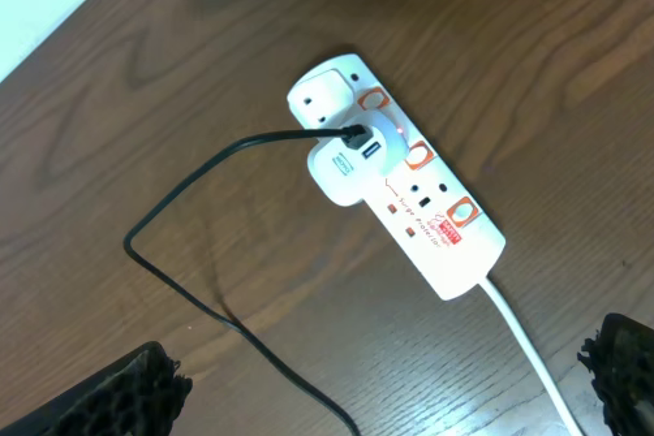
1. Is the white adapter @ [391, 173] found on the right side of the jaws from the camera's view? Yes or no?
yes
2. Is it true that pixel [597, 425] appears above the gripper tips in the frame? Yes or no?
no
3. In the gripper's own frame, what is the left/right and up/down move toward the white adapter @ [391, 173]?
0.016 m to the right, 0.036 m down
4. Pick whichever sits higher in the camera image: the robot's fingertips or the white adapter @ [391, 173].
the white adapter @ [391, 173]
